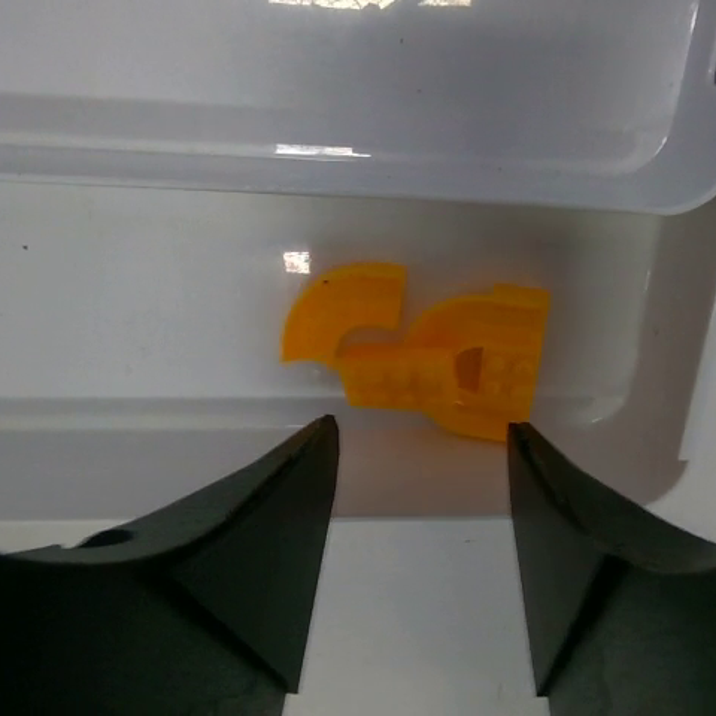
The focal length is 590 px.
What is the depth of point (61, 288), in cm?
16.2
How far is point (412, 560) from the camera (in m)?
0.219
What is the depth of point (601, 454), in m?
0.188
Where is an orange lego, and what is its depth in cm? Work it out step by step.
Location: (464, 366)
Edges: (285, 325), (537, 368)
Size in the image = sqrt((537 - 285)^2 + (368 - 325)^2) = 256 px
Physical size: about 7.3 cm
Depth = focal length * physical size / size in the image = 590 * 7.3 / 256 = 16.8 cm
